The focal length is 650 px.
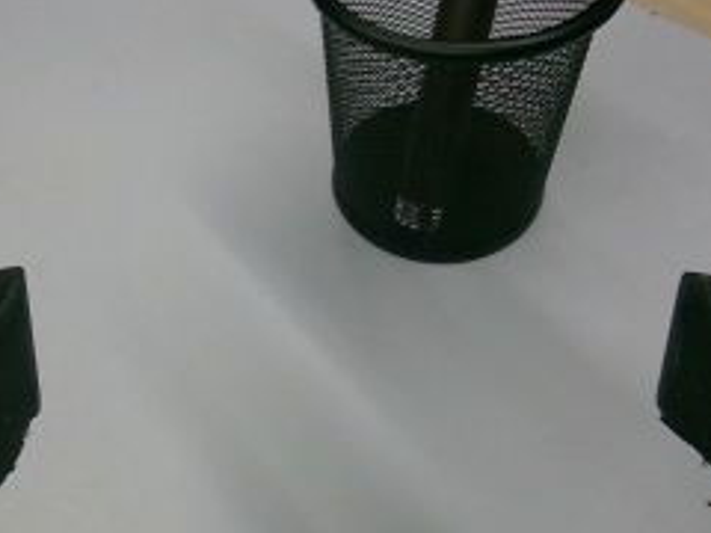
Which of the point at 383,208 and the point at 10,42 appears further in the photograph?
the point at 10,42

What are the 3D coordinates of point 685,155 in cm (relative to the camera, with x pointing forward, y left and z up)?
(26.8, -13.0, 4.4)

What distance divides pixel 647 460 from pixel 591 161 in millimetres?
120

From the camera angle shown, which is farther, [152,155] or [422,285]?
[152,155]

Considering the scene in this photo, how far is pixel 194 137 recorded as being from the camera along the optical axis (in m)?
0.285

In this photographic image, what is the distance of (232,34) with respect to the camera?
32.6 cm

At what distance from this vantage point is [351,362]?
8.74 inches

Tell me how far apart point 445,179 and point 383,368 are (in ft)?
0.218

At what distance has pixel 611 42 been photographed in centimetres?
30.9

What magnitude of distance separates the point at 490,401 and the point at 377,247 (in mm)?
71

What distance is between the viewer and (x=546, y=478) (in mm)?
200

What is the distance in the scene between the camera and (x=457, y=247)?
0.780 feet

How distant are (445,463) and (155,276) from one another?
12.6cm

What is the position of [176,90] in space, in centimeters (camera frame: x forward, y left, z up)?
(30.4, 8.7, 8.6)

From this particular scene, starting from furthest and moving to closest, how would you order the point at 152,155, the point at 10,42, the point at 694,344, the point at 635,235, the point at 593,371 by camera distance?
1. the point at 10,42
2. the point at 152,155
3. the point at 635,235
4. the point at 593,371
5. the point at 694,344

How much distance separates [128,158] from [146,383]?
0.111 metres

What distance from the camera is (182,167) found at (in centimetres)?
27.4

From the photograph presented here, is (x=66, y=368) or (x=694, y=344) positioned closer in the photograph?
(x=694, y=344)

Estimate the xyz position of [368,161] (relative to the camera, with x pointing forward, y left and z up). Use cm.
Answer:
(21.6, -0.4, 3.5)

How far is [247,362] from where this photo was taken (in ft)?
0.731

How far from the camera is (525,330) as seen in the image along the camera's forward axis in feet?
0.746

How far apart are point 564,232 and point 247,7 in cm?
20.6

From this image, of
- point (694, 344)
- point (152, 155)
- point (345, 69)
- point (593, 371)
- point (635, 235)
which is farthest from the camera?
point (152, 155)
